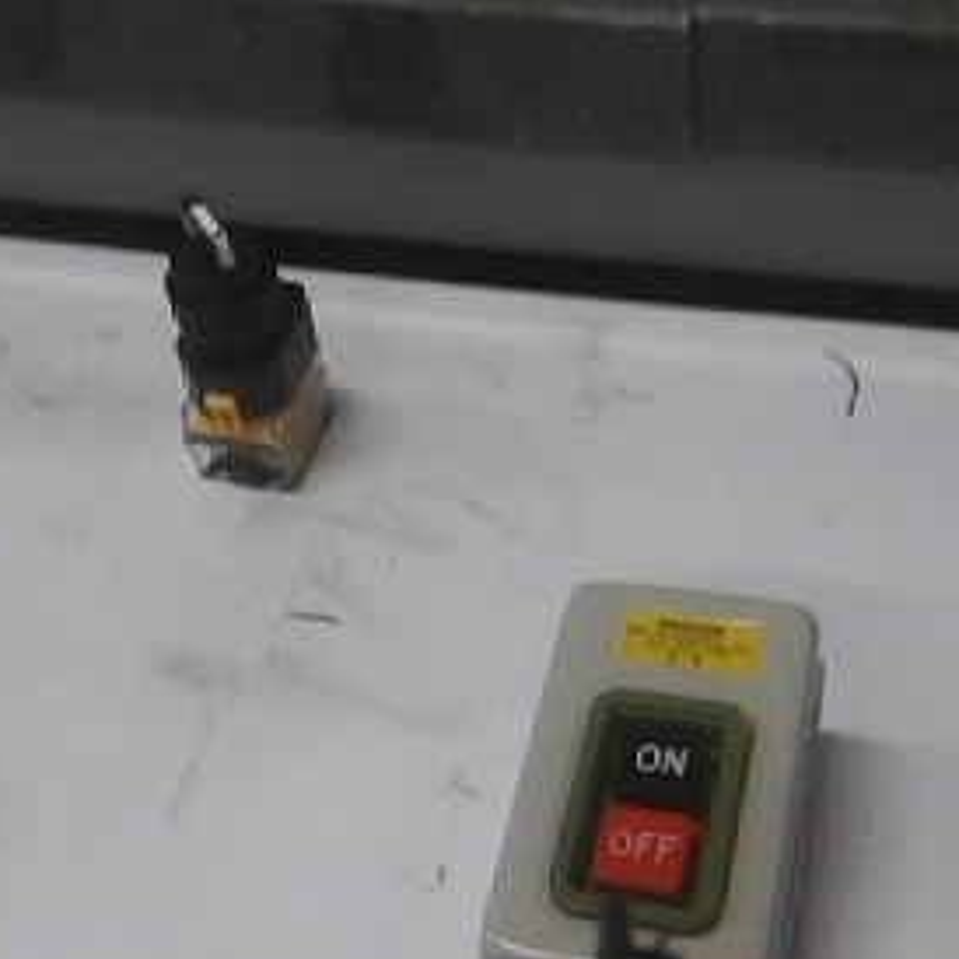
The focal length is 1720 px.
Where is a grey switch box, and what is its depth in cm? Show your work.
Location: (642, 827)
Edges: (514, 798), (801, 845)
Size in pixels = sqrt((801 - 514)**2 + (845 - 798)**2) = 291 px
Actual size ~ 5.7 cm
Distance = focal length * actual size / size in pixels = 1720 * 5.7 / 291 = 33.7 cm
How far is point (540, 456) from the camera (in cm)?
47.0
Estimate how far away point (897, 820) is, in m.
0.389
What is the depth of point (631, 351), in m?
0.495
